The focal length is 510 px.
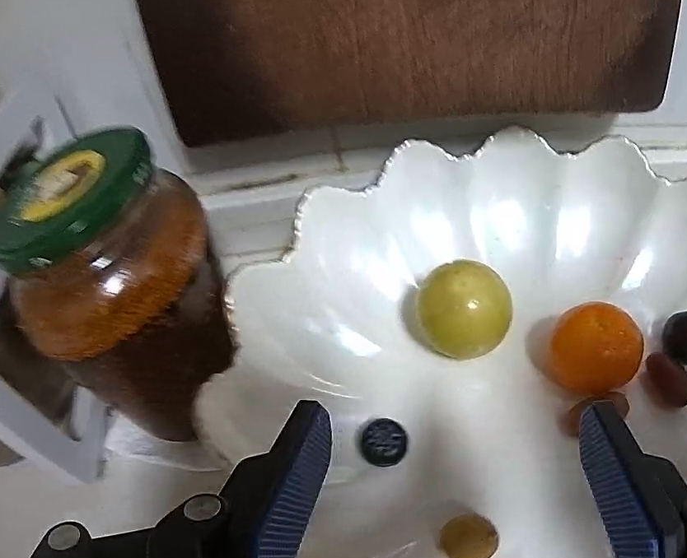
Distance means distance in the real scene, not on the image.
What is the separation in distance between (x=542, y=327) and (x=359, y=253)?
104mm

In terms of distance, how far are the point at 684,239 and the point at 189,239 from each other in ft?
0.830

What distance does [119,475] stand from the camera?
25.7cm

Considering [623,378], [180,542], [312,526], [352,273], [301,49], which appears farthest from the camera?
[352,273]

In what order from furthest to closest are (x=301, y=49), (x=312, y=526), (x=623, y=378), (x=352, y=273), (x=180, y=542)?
(x=352, y=273) → (x=301, y=49) → (x=623, y=378) → (x=312, y=526) → (x=180, y=542)

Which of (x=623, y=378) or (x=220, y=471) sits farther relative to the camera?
(x=220, y=471)

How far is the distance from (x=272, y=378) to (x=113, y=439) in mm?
127

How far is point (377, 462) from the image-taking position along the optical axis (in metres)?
0.216

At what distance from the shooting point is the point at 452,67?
226 millimetres

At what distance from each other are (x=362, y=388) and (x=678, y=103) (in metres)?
0.259

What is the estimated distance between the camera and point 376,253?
0.270 m

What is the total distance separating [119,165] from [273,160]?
146 mm

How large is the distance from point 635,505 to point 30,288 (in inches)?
8.34

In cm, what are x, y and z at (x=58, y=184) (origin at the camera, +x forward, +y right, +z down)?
(18.5, -12.0, -3.8)

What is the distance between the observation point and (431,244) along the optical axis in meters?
0.280

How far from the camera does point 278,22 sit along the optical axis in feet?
0.713

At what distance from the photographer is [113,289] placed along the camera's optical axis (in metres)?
0.183

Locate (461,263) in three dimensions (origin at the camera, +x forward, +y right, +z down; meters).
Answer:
(0.233, 0.055, -0.007)

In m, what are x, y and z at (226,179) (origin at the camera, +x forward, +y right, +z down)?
(0.327, -0.080, -0.065)

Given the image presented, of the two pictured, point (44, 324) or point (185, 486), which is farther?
point (185, 486)

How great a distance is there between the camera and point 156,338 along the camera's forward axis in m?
0.198

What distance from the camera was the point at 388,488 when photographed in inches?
8.31

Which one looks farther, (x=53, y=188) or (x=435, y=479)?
(x=435, y=479)
